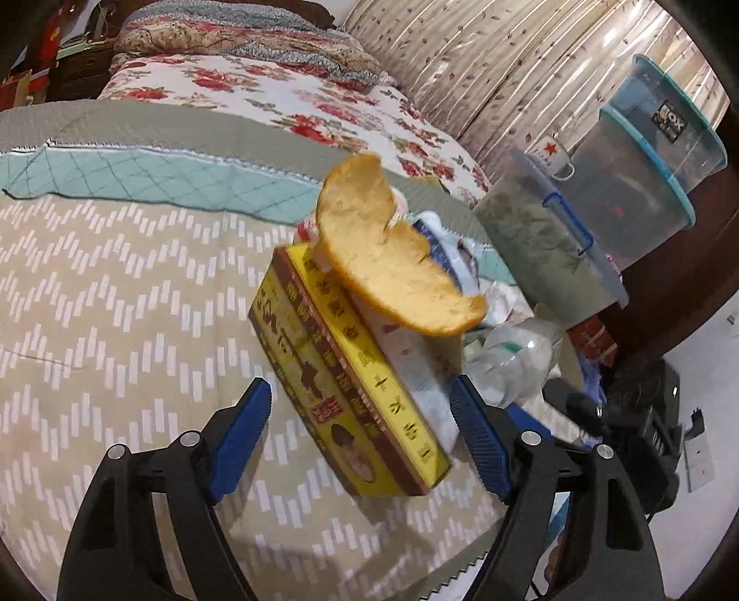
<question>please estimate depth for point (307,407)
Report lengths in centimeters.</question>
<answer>Roughly 13.6 centimeters.</answer>
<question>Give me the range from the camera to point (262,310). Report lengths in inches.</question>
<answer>Point (262,310) sits about 5.7 inches away.</answer>
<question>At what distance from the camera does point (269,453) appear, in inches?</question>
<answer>Around 5.0 inches.</answer>
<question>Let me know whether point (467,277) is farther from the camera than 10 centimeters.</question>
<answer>Yes</answer>
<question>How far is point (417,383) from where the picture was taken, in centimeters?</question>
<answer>12.9 centimeters.</answer>
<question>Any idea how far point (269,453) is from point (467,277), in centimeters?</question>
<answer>About 20.4 centimeters, straight-line.</answer>
